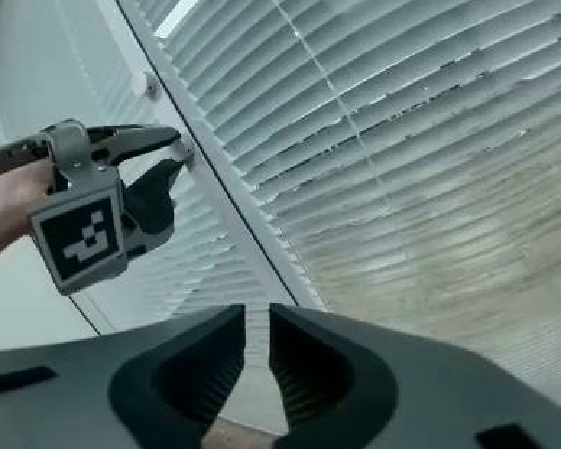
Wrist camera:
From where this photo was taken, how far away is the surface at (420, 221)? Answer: It's 220 millimeters away.
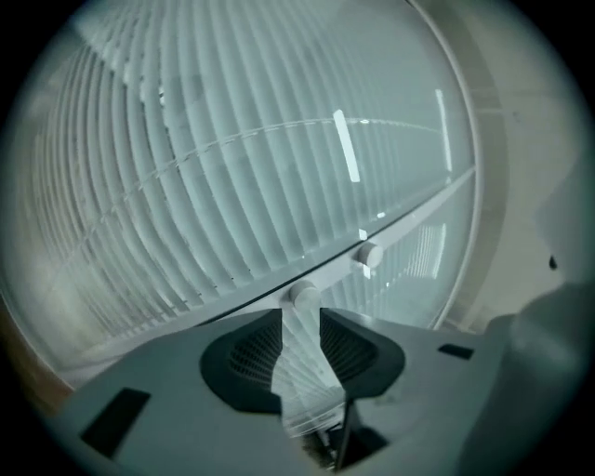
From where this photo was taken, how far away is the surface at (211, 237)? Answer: It's 134 millimeters away.
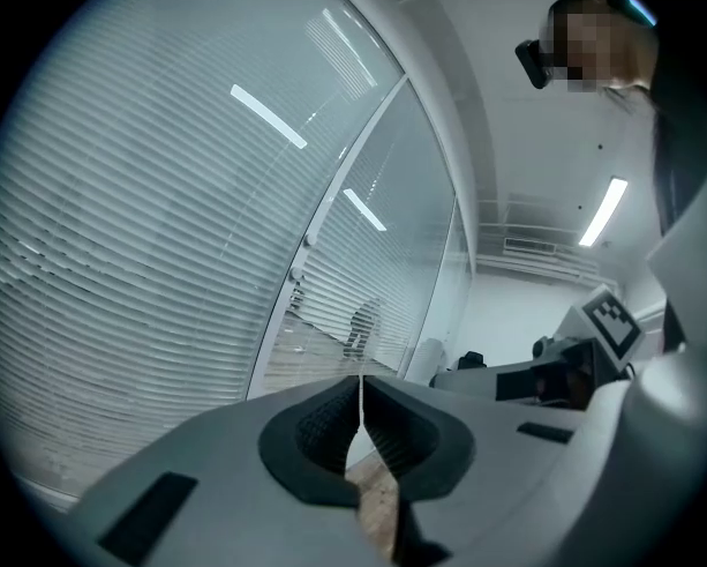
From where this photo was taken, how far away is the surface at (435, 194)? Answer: It's 1078 millimeters away.
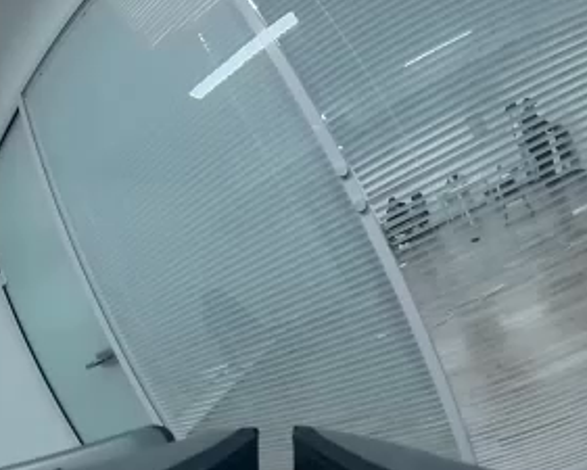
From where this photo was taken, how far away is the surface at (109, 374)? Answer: It's 1247 millimeters away.
